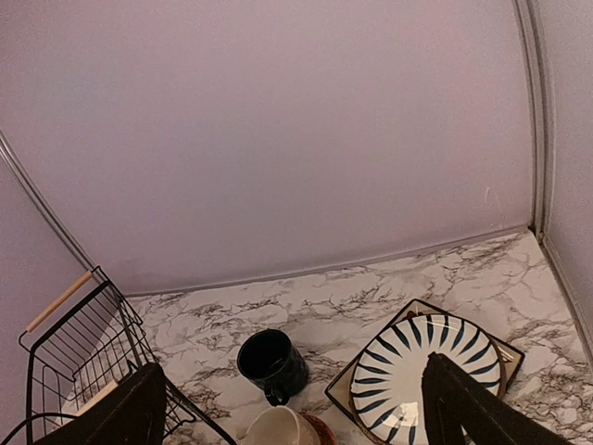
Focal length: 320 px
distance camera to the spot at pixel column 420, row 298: 0.506 m
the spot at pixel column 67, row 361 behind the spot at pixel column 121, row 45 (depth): 0.240 m
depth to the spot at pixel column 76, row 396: 0.620 m
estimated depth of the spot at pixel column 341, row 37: 0.412 m
